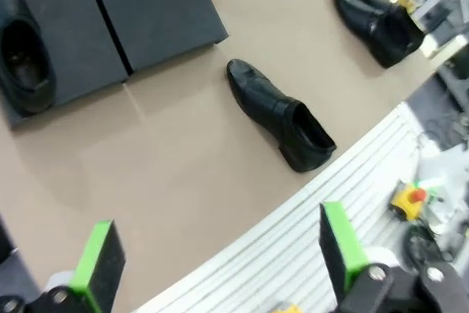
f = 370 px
Need to know how long the shoe at (306, 145) is before moving on. Use cm. 27.1 centimetres
What distance separates the shoe at (306, 145) from the camera in cm? 64.5 centimetres
